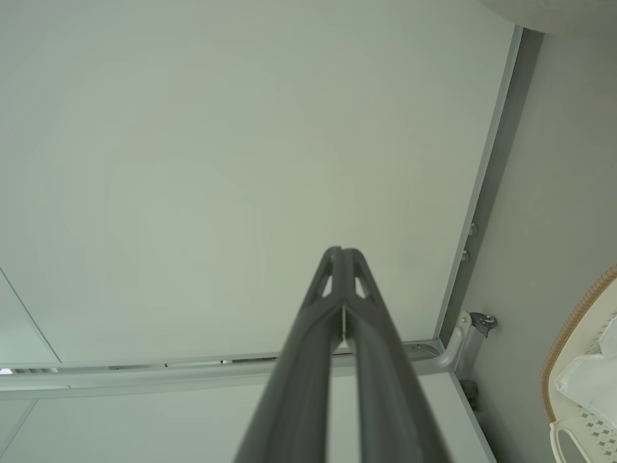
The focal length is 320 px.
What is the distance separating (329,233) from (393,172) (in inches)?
8.33

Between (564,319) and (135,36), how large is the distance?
931 millimetres

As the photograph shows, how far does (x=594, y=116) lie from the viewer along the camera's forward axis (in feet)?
1.568

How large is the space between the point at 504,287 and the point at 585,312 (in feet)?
1.286

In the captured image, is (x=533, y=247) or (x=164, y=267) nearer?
(x=533, y=247)

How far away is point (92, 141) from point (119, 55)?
0.574 feet

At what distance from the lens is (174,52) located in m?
0.574

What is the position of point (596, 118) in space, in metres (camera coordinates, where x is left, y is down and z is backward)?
(-0.475, -0.187, -0.473)

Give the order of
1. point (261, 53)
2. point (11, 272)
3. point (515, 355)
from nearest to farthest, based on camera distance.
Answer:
point (261, 53) → point (515, 355) → point (11, 272)

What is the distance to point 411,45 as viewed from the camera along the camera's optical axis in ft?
1.885

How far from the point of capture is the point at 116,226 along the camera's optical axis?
0.736m

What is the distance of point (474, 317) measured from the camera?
77.4cm

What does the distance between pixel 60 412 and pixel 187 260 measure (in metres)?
0.498

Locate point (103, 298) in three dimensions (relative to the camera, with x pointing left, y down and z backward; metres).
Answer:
(0.527, 0.172, -0.844)

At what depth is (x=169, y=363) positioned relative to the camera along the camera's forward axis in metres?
0.987

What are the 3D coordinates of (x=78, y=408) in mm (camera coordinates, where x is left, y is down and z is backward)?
(575, 443, -809)

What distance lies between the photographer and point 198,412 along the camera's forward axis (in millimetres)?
803

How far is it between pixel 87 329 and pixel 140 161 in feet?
1.791

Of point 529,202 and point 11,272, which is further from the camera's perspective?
point 11,272

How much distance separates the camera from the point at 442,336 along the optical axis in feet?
3.349

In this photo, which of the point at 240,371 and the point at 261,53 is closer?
the point at 261,53

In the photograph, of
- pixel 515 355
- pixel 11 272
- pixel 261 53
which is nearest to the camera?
pixel 261 53

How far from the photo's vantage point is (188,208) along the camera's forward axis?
72.3cm
